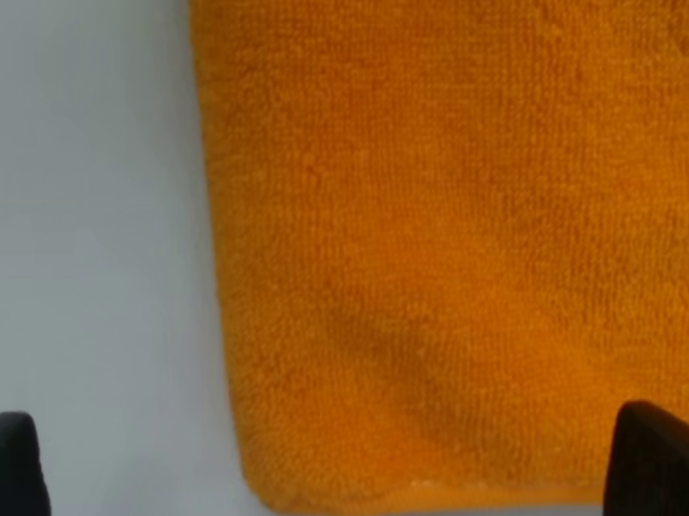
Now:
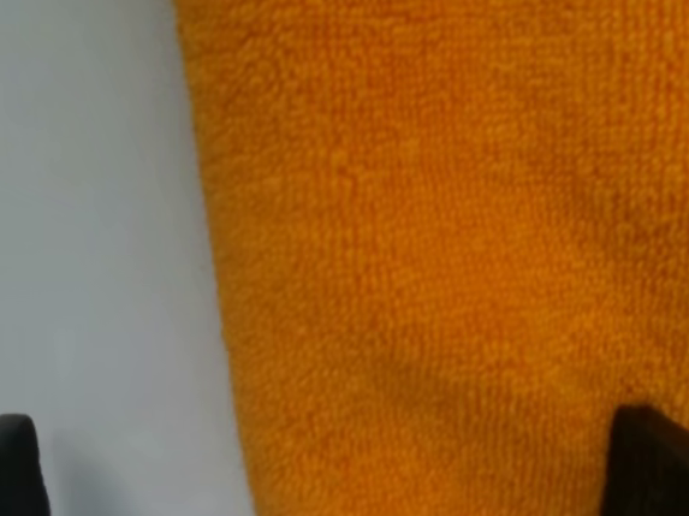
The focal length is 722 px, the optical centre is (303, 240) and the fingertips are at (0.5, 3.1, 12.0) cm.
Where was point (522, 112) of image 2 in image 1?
[441, 135]
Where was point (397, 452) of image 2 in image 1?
[342, 388]
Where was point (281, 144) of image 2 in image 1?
[268, 147]
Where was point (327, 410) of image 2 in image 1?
[290, 351]
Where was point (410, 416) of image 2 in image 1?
[353, 359]
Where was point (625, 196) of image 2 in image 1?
[511, 197]
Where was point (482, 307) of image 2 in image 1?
[408, 275]
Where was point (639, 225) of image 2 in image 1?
[521, 219]
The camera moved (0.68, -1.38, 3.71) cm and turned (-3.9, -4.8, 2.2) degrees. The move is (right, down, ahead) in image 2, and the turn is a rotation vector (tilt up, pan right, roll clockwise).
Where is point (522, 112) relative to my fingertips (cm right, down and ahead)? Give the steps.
In image 1: (441, 135)
Lens distortion: small
With the camera's turn undone = (441, 135) rotated by (3.9, 4.8, -2.2) degrees = (502, 75)
Shift in y = 75 - 112 = -37 px
Pixels from centre = 75 - 240 = -165 px
Depth = (focal length × move down - pixels from centre × move ahead) / shift = (722 × (-1.38) - (-165) × 3.71) / (-37) = (-996.36 - (-612.15)) / (-37) = -384.21 / (-37) = 10.4 cm
Right of the camera = (x - centre x) × depth / focal length = (522 - 303) × 10.4 / 722 = 3.2 cm
Down from the camera = (y - centre y) × depth / focal length = (112 - 240) × 10.4 / 722 = -1.8 cm
From the fingertips = (right, down, depth) - fingertips = (3.2, -1.8, 10.4) - (0.5, 3.1, 12.0) = (2.7, -4.9, -1.6) cm
Between the fingers? no
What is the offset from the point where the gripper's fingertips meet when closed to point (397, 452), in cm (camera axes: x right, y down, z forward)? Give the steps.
In image 1: (342, 388)
Lens distortion: small
With the camera's turn undone = (342, 388) rotated by (3.9, 4.8, -2.2) degrees = (407, 336)
Shift in y = 336 - 452 = -116 px
Pixels from centre = 336 - 240 = 96 px
Depth = (focal length × move down - pixels from centre × move ahead) / shift = (722 × (-1.38) - 96 × 3.71) / (-116) = (-996.36 - 356.16) / (-116) = -1352.52 / (-116) = 11.7 cm
Right of the camera = (x - centre x) × depth / focal length = (397 - 303) × 11.7 / 722 = 1.5 cm
Down from the camera = (y - centre y) × depth / focal length = (452 - 240) × 11.7 / 722 = 3.4 cm
From the fingertips = (right, down, depth) - fingertips = (1.5, 3.4, 11.7) - (0.5, 3.1, 12.0) = (1.0, 0.3, -0.3) cm
Between the fingers? yes
